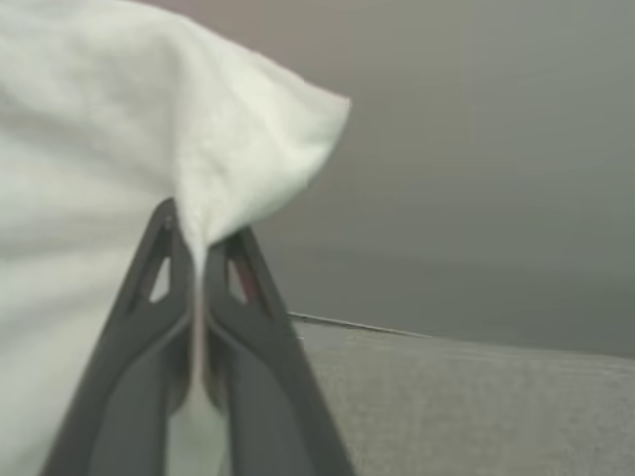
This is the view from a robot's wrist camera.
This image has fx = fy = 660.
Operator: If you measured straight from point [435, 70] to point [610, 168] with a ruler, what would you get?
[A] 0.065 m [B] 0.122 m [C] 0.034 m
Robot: B
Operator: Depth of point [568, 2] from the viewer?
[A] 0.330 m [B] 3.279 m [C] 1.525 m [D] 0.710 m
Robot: A
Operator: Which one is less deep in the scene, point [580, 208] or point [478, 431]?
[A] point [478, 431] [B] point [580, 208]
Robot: A
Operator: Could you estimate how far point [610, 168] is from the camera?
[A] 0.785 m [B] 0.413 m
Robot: B
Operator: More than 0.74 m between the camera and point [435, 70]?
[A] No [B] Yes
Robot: A
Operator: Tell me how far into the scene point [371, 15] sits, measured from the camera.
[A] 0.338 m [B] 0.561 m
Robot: A
